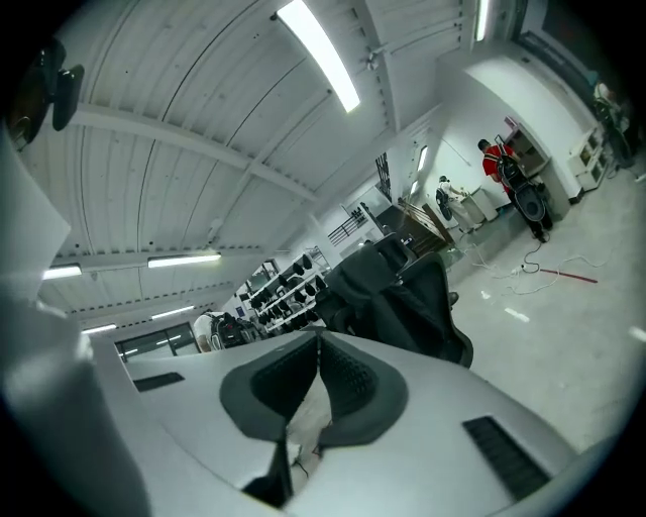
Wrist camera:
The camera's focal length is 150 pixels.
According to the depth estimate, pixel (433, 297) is 0.56 metres from the camera.
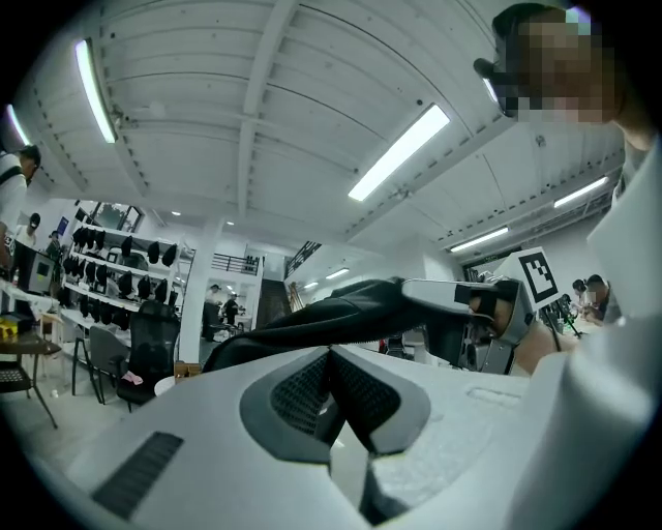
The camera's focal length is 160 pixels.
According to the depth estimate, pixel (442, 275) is 3.20 metres from the camera.
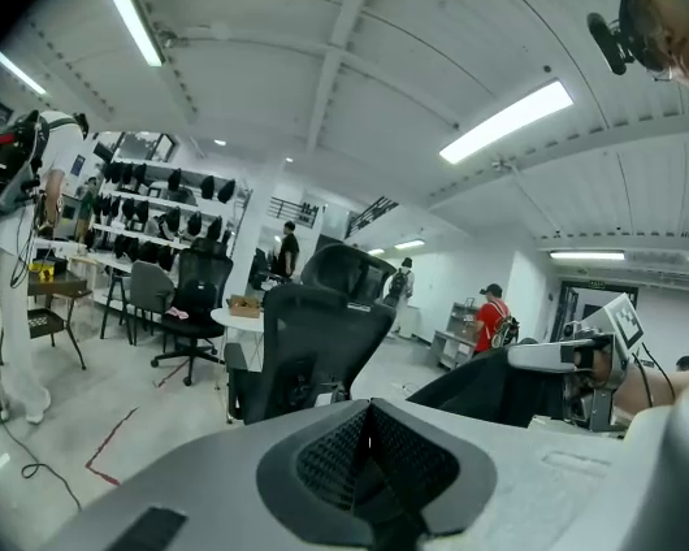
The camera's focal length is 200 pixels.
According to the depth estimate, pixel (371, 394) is 1.90 metres from the camera.
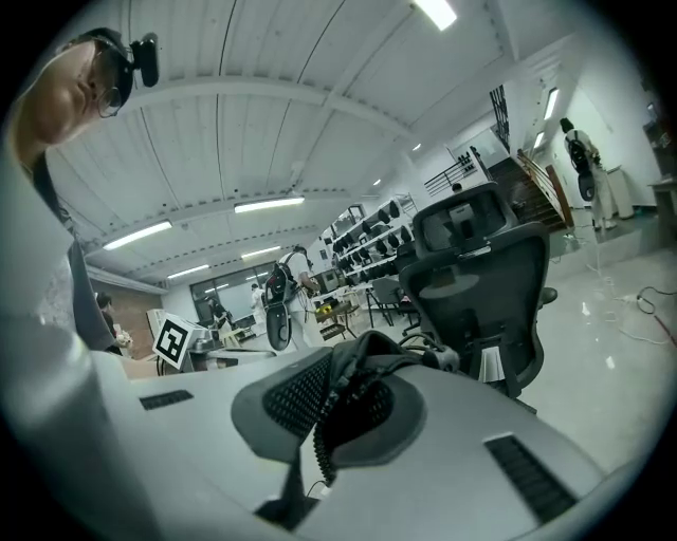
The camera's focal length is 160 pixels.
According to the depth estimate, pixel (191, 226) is 2.44 metres from the camera.
